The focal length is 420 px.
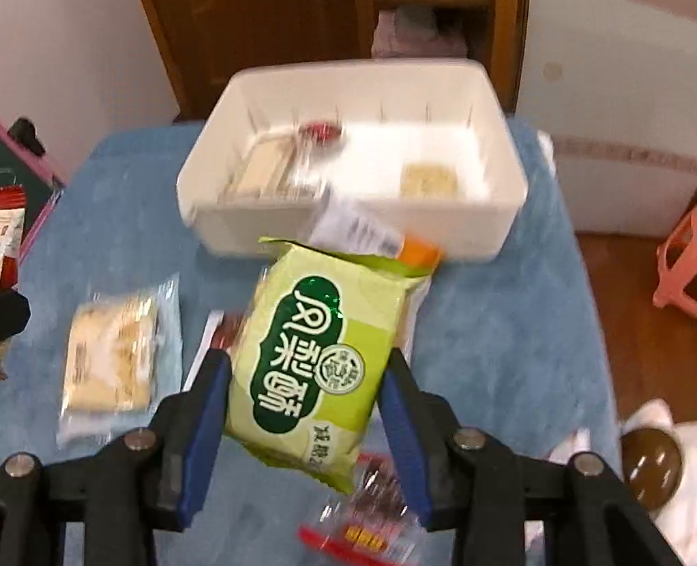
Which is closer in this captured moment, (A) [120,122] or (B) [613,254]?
(B) [613,254]

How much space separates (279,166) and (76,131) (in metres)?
1.08

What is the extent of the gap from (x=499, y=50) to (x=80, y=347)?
0.94 metres

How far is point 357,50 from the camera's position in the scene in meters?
1.45

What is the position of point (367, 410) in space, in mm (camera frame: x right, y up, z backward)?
(6, -36, -113)

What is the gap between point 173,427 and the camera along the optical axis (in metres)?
0.08

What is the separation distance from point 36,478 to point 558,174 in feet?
4.13

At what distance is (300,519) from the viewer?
27.0 cm

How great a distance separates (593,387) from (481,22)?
0.92m

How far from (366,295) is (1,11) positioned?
1.31 meters

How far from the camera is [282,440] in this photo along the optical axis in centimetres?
11.0

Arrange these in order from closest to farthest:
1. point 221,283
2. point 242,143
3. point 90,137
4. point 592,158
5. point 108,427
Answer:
point 108,427 → point 221,283 → point 242,143 → point 592,158 → point 90,137

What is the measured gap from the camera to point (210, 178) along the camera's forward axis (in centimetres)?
42.2

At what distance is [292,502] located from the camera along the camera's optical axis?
0.913ft

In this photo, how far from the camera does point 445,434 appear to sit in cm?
8.5

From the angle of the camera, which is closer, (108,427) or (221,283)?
(108,427)

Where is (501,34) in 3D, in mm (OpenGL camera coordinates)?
(348, 525, -744)

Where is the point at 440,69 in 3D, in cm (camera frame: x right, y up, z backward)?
(11.9, 25.7, -45.6)

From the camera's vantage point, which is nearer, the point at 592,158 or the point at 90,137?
the point at 592,158

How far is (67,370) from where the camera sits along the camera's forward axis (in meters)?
0.32

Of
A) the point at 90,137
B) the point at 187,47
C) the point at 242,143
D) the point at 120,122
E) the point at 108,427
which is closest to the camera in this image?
the point at 108,427

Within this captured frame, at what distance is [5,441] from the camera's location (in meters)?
0.30

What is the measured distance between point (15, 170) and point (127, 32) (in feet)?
3.17
